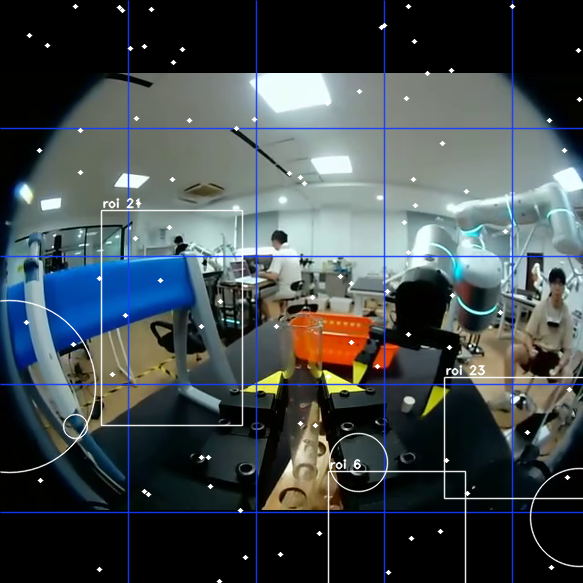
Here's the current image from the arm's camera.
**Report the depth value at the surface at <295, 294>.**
Depth: 2.56 m.

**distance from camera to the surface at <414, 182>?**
Its depth is about 2.73 m.

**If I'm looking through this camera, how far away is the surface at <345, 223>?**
4.79 m or so.

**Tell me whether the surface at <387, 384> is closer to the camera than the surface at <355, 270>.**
Yes.

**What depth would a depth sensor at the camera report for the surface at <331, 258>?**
The depth is 5.05 m.

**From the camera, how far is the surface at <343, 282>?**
About 3.86 m from the camera.

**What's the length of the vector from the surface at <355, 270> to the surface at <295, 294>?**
It's about 2.94 m.

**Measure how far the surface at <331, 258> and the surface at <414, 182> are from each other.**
About 2.92 m apart.

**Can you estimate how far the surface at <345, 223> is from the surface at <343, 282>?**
About 1.96 m, straight-line.

